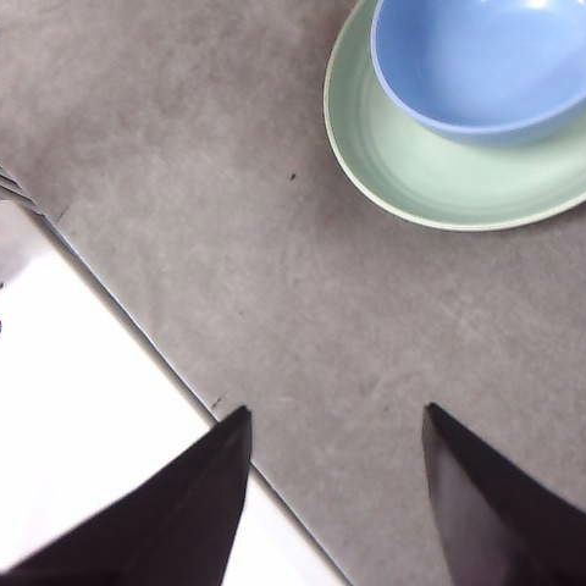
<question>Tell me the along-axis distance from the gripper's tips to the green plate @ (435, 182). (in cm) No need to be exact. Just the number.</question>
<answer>22</answer>
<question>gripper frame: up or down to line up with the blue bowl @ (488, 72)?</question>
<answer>up</answer>
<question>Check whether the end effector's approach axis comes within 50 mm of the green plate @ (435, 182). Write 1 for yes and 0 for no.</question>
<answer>0</answer>
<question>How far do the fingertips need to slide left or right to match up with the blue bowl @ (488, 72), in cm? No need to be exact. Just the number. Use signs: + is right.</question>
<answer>9</answer>
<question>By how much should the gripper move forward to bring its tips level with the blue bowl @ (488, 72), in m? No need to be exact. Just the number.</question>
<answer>0.25</answer>
